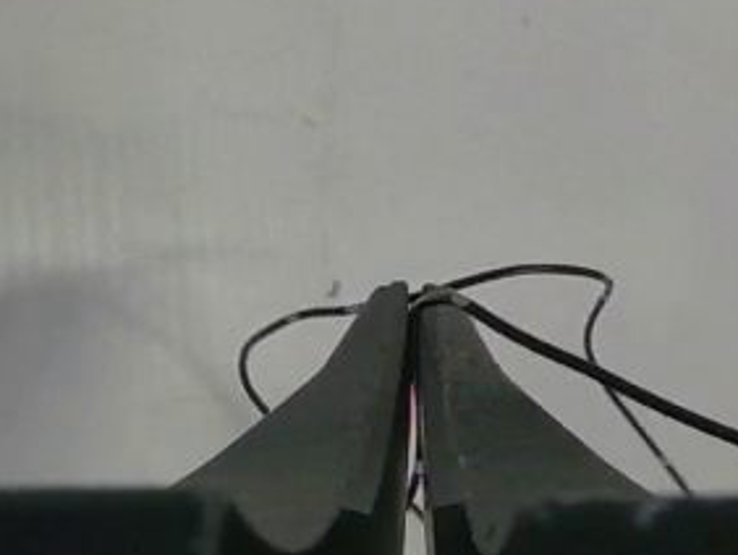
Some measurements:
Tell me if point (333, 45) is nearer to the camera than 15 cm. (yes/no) no
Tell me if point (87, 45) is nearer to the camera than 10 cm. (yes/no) no
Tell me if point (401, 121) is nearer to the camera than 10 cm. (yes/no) no
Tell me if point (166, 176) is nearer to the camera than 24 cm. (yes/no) yes
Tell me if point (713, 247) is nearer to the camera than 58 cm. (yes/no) yes
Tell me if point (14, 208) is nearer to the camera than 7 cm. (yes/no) no
